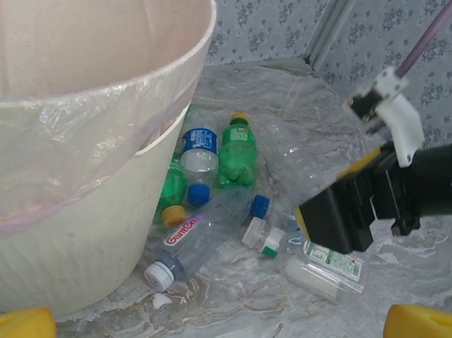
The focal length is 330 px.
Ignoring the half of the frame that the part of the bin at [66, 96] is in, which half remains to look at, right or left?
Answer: right
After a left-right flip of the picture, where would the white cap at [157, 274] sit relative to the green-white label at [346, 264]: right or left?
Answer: right
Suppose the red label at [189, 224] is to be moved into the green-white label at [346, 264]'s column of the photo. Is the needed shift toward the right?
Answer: yes
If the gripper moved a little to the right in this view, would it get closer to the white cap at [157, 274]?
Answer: no
